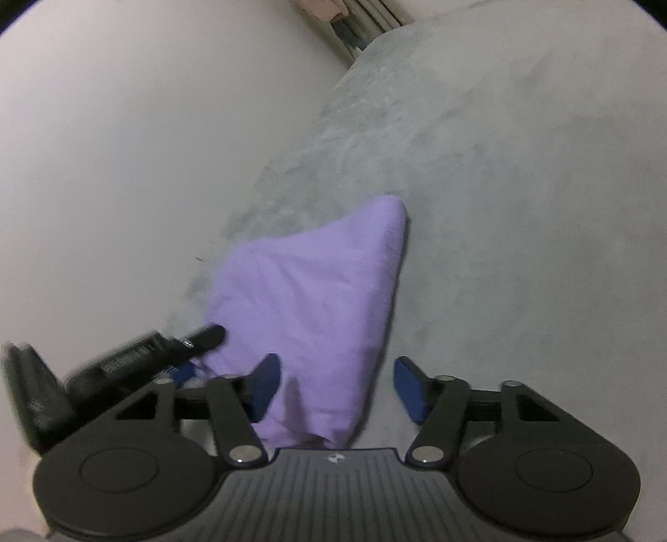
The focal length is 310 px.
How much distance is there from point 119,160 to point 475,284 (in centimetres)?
119.4

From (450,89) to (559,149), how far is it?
23.2cm

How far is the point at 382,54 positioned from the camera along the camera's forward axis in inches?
30.68

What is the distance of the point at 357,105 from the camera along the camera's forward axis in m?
0.529

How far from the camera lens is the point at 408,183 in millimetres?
261

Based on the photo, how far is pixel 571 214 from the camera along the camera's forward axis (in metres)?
0.137

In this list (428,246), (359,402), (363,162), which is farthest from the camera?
(363,162)

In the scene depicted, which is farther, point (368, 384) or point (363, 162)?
point (363, 162)

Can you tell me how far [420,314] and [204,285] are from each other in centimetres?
34.6

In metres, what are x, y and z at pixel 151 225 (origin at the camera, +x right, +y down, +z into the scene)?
(-0.661, -0.224, 0.952)

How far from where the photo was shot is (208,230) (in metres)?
1.121

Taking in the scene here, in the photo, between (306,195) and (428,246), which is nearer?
(428,246)

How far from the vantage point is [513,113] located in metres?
0.219

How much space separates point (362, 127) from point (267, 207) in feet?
0.620

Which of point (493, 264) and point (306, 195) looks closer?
point (493, 264)

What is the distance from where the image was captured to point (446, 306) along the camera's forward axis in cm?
16.7

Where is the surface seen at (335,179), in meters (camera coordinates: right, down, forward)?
(-0.001, -0.132, 0.362)

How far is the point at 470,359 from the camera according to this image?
139mm

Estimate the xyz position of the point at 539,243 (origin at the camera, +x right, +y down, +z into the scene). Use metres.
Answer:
(0.113, -0.025, 0.145)

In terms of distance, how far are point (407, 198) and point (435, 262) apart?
3.27 inches

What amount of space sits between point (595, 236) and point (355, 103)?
566 millimetres

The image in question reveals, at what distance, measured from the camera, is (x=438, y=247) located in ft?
0.641

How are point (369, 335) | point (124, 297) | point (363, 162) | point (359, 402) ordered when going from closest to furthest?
point (359, 402) < point (369, 335) < point (363, 162) < point (124, 297)
